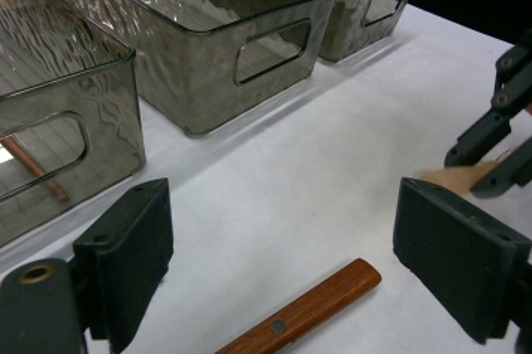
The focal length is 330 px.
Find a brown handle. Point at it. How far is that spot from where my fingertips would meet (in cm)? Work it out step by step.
Where the fingertips would meet: at (286, 196), depth ~ 11.4 cm
Brown handle: at (304, 309), depth ~ 14.8 cm
Ahead = object depth - fingertip depth = 14.8 - 11.4 = 3.4 cm
Right of the fingertips ~ 1.1 cm
Down from the fingertips ~ 5.4 cm
Distance = sqrt(ahead**2 + right**2 + down**2) = sqrt(3.4**2 + 1.1**2 + 5.4**2) = 6.5 cm
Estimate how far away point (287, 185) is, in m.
0.211
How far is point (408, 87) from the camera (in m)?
0.324
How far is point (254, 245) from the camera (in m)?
0.178
